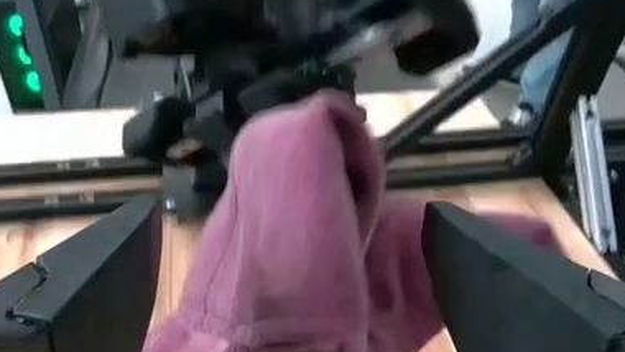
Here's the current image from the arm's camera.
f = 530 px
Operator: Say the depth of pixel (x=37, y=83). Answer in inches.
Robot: Pixel (x=37, y=83) sits about 74.8 in away.
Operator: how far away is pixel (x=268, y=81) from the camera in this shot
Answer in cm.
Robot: Roughly 22.4 cm from the viewpoint.
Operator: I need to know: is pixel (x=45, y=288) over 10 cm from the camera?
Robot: no
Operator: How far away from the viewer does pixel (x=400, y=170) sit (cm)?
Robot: Roughly 61.7 cm.
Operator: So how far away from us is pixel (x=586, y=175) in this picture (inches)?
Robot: 23.1 in.
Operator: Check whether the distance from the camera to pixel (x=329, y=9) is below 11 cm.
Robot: no
